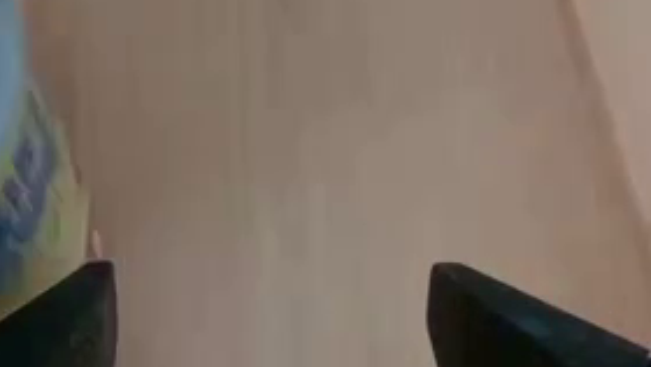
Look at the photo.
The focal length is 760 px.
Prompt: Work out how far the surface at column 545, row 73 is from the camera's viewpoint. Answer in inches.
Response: 7.5 in.

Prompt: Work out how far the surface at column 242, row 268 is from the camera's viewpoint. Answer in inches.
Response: 6.3 in.

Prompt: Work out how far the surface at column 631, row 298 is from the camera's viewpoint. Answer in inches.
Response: 6.7 in.

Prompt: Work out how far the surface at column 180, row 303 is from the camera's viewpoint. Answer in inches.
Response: 6.1 in.

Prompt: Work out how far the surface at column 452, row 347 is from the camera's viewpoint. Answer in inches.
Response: 4.0 in.

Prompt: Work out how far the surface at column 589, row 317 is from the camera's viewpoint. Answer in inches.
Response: 6.6 in.

